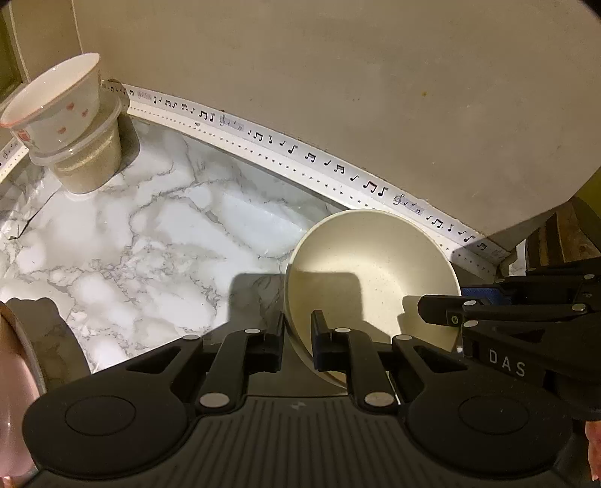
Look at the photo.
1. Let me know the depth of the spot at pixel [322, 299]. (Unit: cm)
18.7 centimeters
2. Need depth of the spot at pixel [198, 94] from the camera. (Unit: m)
0.196 meters
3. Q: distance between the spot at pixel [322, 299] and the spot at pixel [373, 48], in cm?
15.8 centimeters
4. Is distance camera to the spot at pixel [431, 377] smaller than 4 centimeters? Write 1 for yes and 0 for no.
0
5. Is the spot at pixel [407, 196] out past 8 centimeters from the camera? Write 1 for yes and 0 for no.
1
